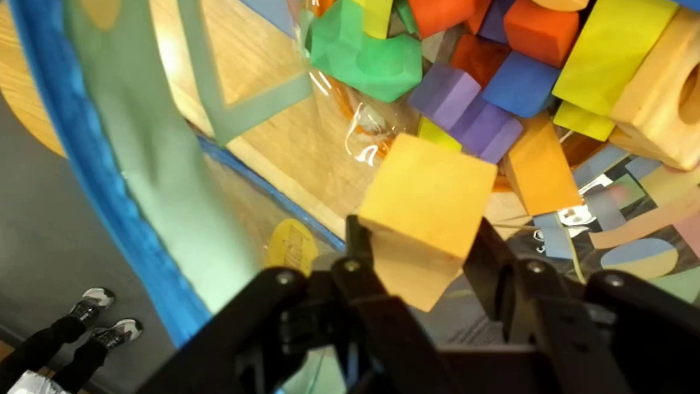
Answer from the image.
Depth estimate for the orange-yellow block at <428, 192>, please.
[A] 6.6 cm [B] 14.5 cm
B
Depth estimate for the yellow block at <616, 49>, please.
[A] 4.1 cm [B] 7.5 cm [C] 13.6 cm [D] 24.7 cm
D
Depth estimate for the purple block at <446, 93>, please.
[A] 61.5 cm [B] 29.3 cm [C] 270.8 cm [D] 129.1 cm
B
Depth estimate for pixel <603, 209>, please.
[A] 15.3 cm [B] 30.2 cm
B
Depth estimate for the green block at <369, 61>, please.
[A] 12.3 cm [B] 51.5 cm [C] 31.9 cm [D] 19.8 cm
C
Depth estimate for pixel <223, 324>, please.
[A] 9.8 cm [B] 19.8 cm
A
